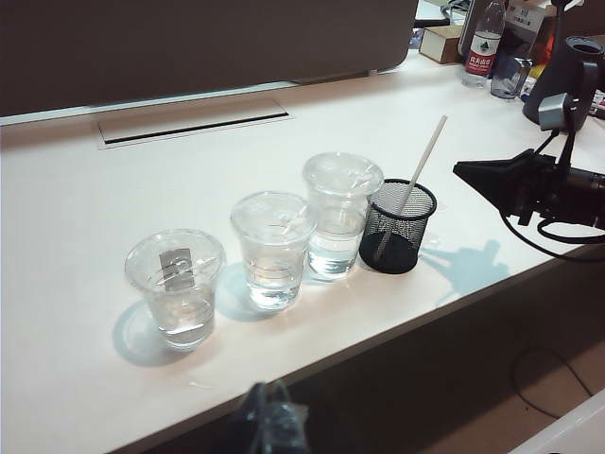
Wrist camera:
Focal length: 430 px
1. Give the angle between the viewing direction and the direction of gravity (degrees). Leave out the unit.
51
